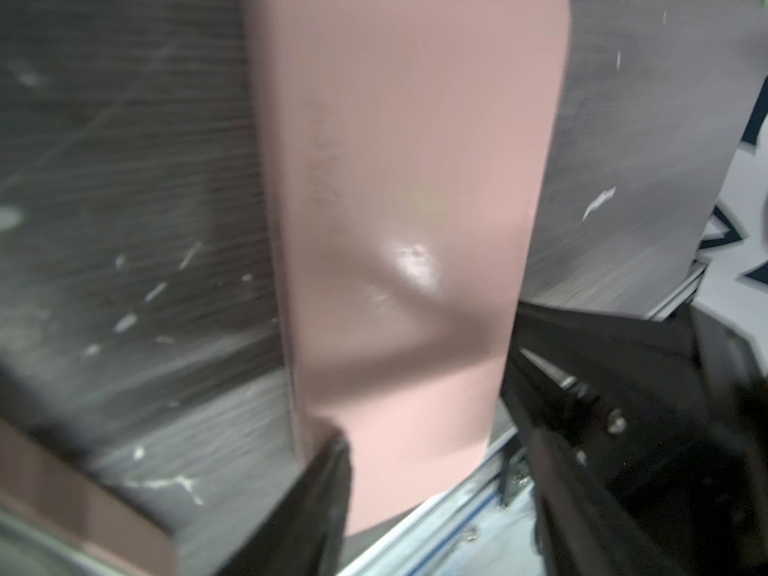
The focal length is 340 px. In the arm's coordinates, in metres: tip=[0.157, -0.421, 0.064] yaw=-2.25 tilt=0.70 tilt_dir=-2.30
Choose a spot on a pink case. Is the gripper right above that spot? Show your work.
Pink case: at (409, 69)
Going straight down, the gripper lands at: (352, 361)
Offset right in the picture ≈ 0.006 m
Offset up in the picture ≈ 0.090 m
Picture right, in the arm's axes = (cos(yaw), sin(yaw)) = (cos(-2.25), sin(-2.25)) = (-0.628, -0.778)
Picture up, in the arm's axes = (-sin(yaw), cos(yaw)) = (0.778, -0.628)
Move = offset right * picture right + offset up * picture up = 0.006 * (-0.628, -0.778) + 0.090 * (0.778, -0.628) = (0.066, -0.061) m
Target = tip + move = (0.157, -0.421) + (0.066, -0.061) = (0.223, -0.482) m
Distance to move = sqrt(0.066^2 + (-0.061)^2) = 0.090 m
Lined up (within 0.02 m)? 0.090 >= 0.02, so no
